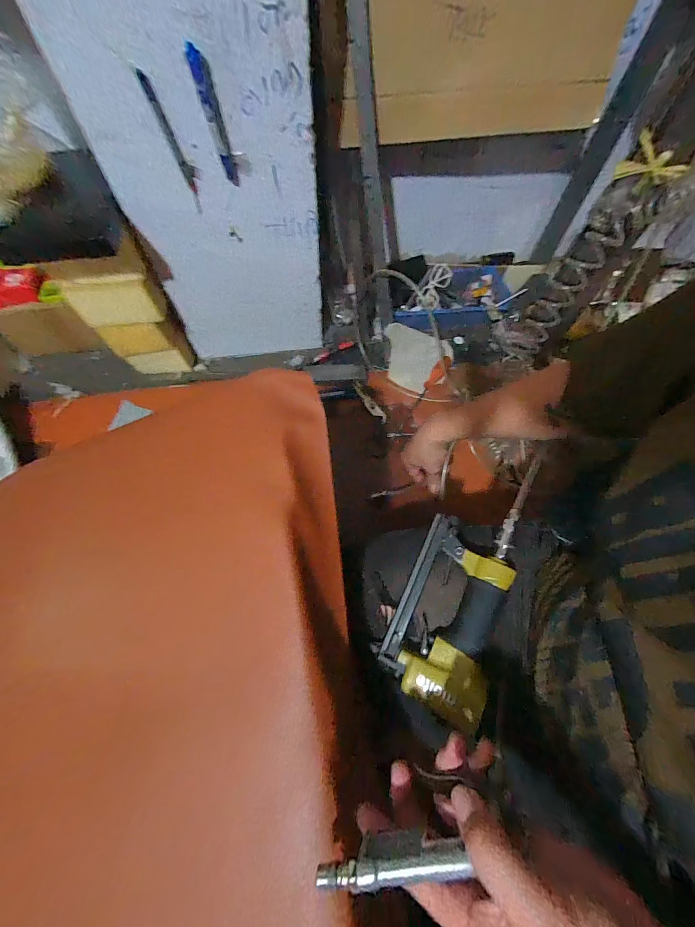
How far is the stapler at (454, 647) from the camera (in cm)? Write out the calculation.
Edge pixels: (500, 557), (430, 714)
Real size ≈ 20.0 cm
Size in pixels = sqrt((500 - 430)^2 + (714 - 557)^2) = 172 px
Focal length ≈ 330 px
Distance = focal length * real size / size in pixels = 330 * 20.0 / 172 = 38.4 cm
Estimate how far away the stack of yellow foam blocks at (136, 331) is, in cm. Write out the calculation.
Edge pixels: (60, 283), (192, 370)
Real size ≈ 33.8 cm
Size in pixels = sqrt((192 - 60)^2 + (370 - 283)^2) = 158 px
Distance = focal length * real size / size in pixels = 330 * 33.8 / 158 = 70.6 cm
